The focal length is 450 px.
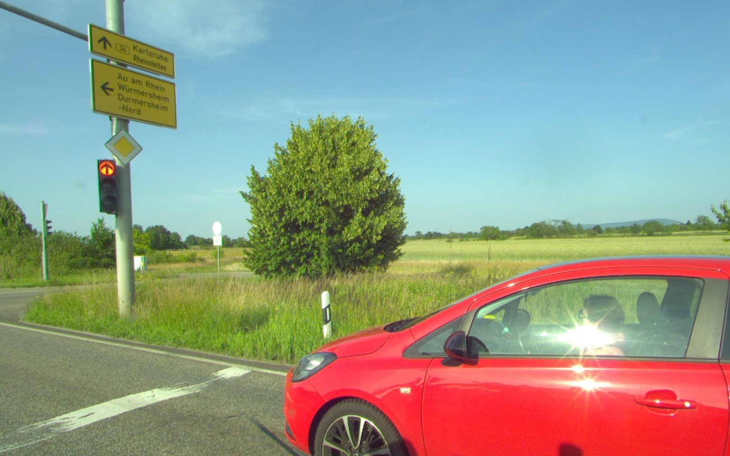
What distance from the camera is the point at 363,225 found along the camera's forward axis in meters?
17.5

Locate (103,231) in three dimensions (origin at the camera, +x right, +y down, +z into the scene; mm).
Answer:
(-17650, 223, 29999)

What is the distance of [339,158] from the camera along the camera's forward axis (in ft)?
59.8

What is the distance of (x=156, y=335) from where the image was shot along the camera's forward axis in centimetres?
794

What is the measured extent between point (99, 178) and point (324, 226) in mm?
8731

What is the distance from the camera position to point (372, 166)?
61.0ft

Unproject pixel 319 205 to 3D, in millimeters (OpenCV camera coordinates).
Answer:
(-1825, -871, 18144)

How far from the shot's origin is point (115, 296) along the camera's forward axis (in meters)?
10.7

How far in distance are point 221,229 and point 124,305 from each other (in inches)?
433

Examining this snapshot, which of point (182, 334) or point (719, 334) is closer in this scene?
point (719, 334)

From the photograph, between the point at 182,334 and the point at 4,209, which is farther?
the point at 4,209

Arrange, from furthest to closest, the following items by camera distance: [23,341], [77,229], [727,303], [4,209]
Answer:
[4,209] > [77,229] > [23,341] > [727,303]

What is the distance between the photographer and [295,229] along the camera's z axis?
18313mm

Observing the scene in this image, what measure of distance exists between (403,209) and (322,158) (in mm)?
4282

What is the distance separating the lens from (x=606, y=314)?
7.92 feet

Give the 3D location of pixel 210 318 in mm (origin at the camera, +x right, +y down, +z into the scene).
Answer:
(-2994, 1677, 8573)

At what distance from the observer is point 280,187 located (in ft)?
58.0

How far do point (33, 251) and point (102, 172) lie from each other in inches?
906

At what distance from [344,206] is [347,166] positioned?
1.48m

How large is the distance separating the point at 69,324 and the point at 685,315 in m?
10.7

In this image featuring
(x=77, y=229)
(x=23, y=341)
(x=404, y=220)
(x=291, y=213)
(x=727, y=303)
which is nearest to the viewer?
(x=727, y=303)

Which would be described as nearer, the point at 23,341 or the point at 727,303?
the point at 727,303

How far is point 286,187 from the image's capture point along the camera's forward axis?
17559mm
